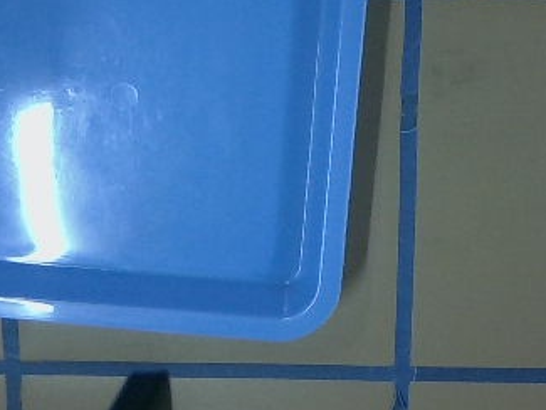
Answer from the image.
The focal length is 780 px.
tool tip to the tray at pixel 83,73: 14in
